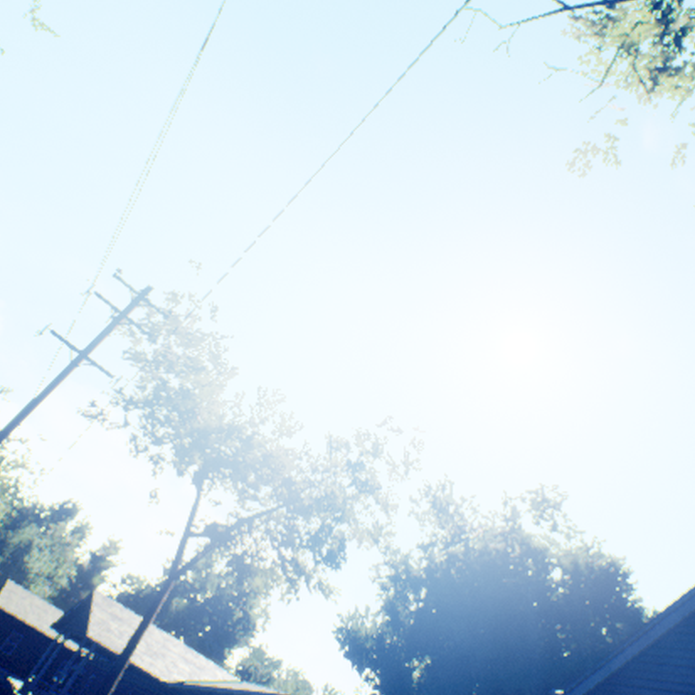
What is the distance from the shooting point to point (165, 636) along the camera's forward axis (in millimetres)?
30861

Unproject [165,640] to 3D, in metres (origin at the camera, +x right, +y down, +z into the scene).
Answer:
(-10.14, 16.40, 30.41)

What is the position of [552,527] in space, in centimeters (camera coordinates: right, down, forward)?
(1590, 1392, 4161)

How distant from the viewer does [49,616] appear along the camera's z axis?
163ft

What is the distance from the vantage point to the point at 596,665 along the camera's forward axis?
11432 mm

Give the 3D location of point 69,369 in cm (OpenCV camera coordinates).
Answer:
(-747, 59, 1459)

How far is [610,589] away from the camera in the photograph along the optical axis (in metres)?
39.5

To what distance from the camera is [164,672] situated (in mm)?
26514

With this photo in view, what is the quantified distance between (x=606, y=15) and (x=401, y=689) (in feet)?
133

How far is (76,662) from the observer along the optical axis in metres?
47.9

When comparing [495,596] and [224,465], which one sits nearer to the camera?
[224,465]

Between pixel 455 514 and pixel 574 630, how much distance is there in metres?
11.4

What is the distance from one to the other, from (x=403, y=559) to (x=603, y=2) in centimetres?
3732

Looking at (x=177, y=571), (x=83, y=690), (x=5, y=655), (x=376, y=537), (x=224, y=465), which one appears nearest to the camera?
(x=177, y=571)

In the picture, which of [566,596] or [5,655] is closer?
[566,596]

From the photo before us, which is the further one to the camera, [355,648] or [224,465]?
[355,648]

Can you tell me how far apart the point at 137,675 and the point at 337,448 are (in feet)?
65.0

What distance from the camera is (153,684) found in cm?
2989

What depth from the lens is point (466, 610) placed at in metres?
40.2

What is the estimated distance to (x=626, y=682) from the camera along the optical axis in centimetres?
1123

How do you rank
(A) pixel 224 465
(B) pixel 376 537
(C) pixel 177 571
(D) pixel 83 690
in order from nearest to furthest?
(C) pixel 177 571 → (B) pixel 376 537 → (A) pixel 224 465 → (D) pixel 83 690

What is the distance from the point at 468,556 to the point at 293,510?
2337 cm

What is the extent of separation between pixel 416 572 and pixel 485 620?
6.07 meters
